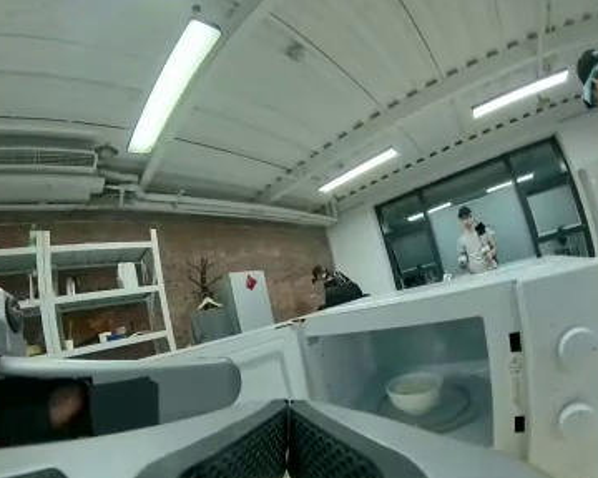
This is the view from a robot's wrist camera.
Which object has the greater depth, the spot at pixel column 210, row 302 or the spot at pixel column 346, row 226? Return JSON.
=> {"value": "spot at pixel column 346, row 226"}
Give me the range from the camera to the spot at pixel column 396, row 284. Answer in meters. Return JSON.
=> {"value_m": 4.58}
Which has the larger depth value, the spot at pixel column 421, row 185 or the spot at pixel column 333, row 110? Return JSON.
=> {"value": "spot at pixel column 421, row 185"}
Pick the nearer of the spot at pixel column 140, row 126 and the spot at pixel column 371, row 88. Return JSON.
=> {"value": "spot at pixel column 140, row 126"}
